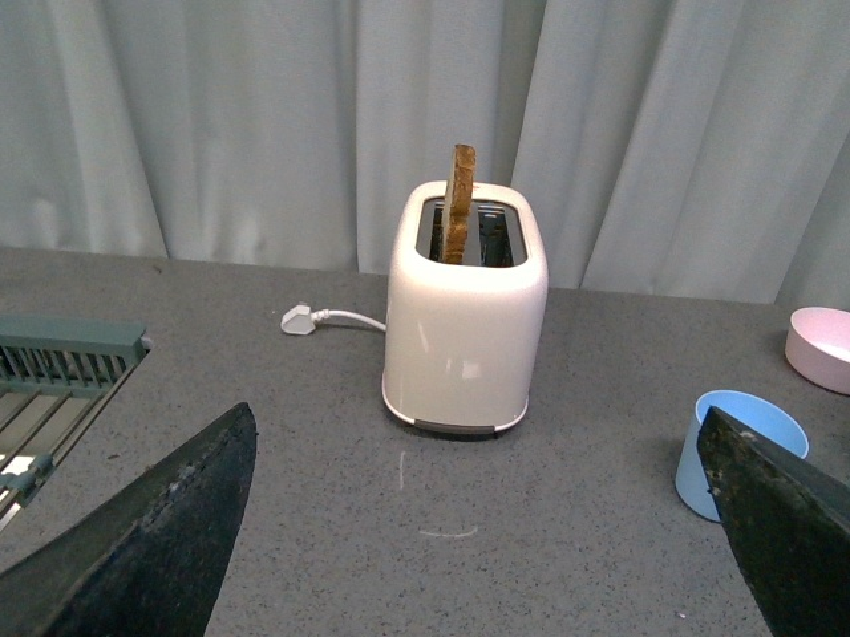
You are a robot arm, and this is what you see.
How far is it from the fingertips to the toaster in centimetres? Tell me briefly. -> Estimated at 30.7 centimetres.
